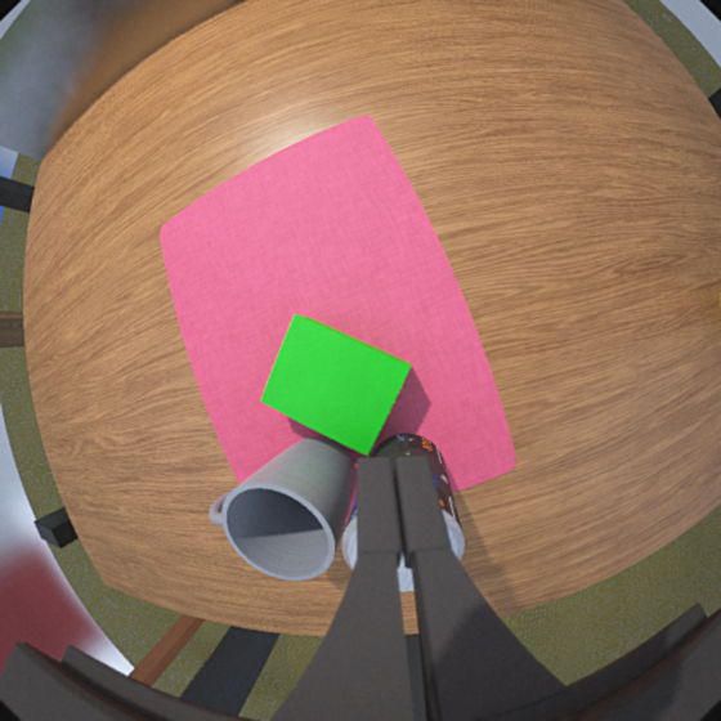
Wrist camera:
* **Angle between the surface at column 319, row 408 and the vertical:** 90 deg
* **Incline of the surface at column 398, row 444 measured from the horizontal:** 90 deg
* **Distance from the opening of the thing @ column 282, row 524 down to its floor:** 100 millimeters
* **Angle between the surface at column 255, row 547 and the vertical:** 0 deg
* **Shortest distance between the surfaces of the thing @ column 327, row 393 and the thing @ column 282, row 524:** 14 millimeters
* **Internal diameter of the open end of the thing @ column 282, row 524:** 71 millimeters
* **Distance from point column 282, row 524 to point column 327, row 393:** 118 millimeters
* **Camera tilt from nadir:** 9 deg
